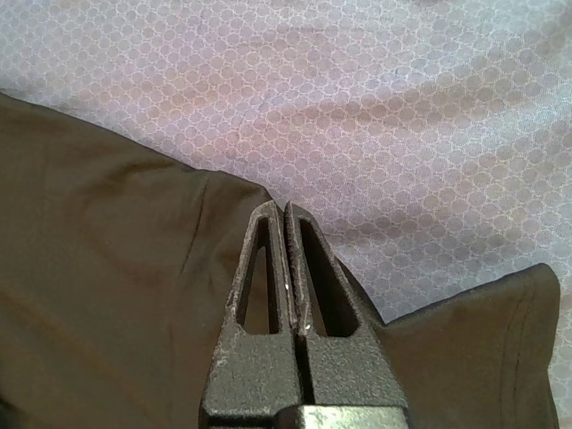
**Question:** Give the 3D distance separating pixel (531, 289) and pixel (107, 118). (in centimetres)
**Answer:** Roughly 24.2 cm in a straight line.

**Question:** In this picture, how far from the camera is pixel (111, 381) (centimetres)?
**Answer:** Approximately 21.3 cm.

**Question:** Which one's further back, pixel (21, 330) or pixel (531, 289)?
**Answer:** It's pixel (21, 330).

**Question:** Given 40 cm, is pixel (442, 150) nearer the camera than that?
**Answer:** yes

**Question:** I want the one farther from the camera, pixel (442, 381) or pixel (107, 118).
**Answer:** I think pixel (107, 118).

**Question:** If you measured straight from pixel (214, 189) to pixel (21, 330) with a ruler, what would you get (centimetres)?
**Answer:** Estimated: 15.3 cm.

